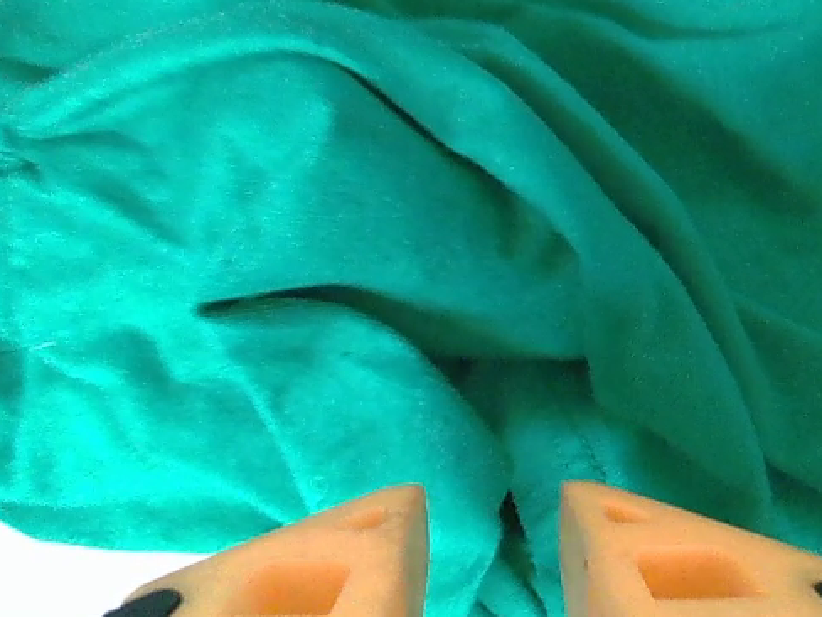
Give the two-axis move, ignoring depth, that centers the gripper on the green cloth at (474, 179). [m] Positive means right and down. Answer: (-0.003, -0.034)
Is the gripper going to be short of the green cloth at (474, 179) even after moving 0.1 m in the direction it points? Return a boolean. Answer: False
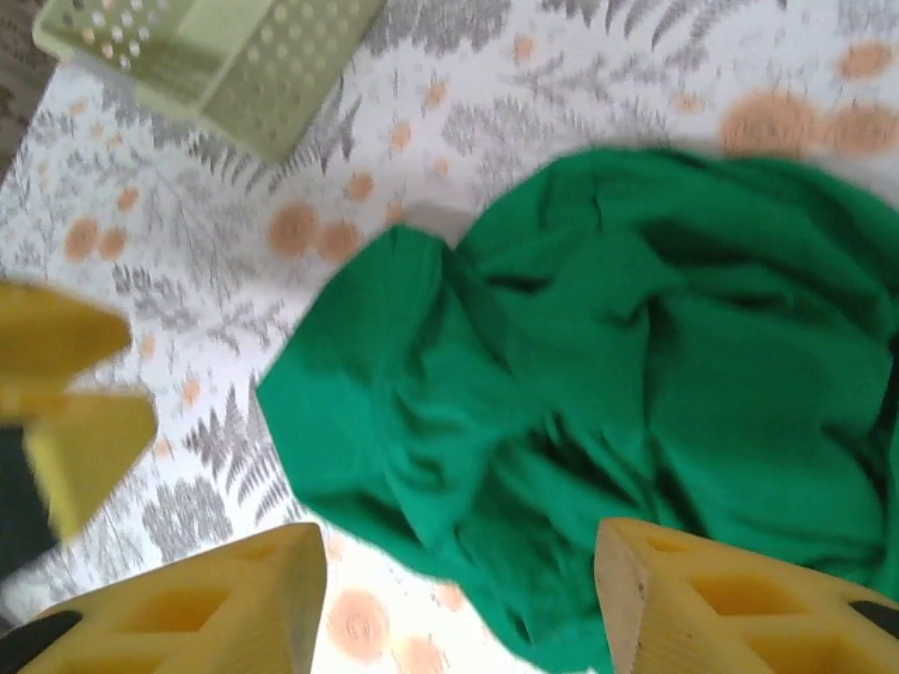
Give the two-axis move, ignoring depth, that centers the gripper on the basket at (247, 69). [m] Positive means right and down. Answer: (-0.123, -0.079)
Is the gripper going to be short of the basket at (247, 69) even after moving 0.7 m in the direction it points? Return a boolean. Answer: False
